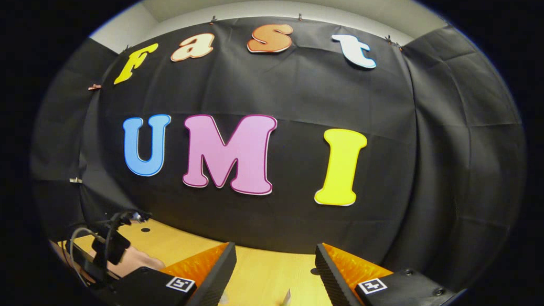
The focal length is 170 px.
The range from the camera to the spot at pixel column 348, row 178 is 558 mm.
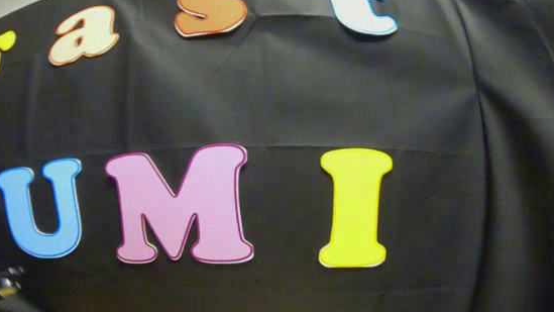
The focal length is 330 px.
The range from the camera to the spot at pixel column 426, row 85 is 766 mm.
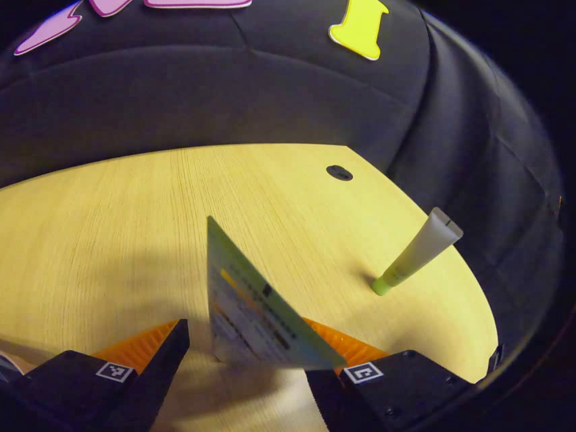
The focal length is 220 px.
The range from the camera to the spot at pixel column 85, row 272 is 140 mm.
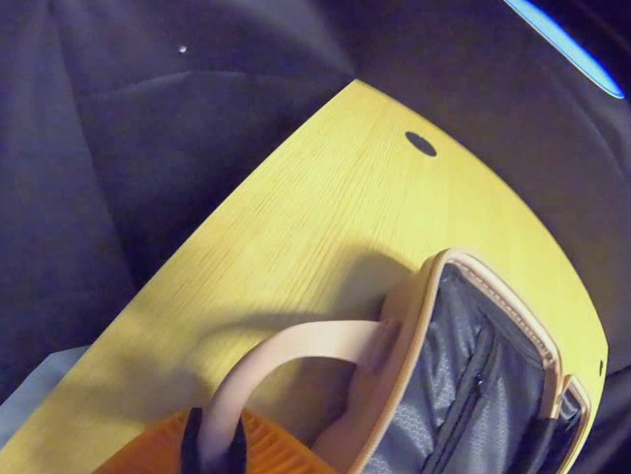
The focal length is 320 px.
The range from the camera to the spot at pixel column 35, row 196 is 267 mm.
